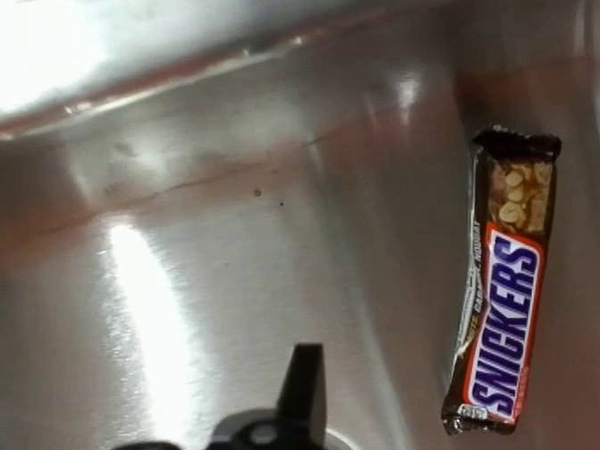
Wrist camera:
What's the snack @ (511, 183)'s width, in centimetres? 3.0 cm
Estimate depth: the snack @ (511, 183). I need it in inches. 10.2 in
